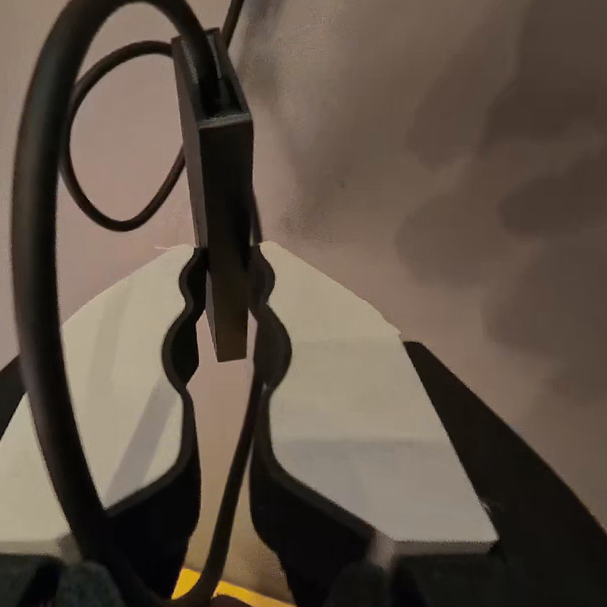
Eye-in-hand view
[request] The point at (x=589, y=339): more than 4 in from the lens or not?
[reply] Yes.
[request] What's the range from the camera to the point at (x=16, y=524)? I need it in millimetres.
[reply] 60 mm.
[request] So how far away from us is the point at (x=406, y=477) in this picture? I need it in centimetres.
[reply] 7.3 cm.
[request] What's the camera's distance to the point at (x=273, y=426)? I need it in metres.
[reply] 0.078 m.
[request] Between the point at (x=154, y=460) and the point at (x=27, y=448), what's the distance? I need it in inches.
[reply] 0.7 in.
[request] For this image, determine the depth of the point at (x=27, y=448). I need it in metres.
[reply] 0.069 m.
